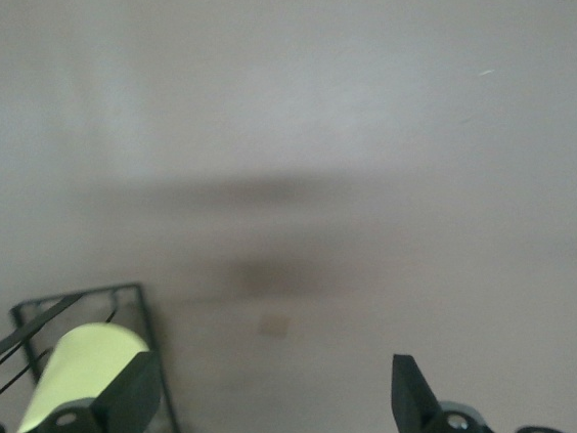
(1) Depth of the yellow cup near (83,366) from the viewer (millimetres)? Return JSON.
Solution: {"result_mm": 302}
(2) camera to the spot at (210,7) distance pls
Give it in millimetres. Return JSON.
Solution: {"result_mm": 360}
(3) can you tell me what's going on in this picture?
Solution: a gripper with two black fingers is over a mostly bare, pale grey surface. at the lower left there's a pale yellow-green, cup-like object beside one finger, next to a black wire frame. the rest of the surface is empty apart from some soft shadows and faint marks.
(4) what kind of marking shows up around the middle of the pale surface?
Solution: blurry, darker smudgy bands
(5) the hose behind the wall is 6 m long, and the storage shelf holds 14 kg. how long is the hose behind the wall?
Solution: the hose behind the wall is 6 m long.
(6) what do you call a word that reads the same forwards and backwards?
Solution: it's called a palindrome.
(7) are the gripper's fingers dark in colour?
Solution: yes, the gripper's fingers are black.
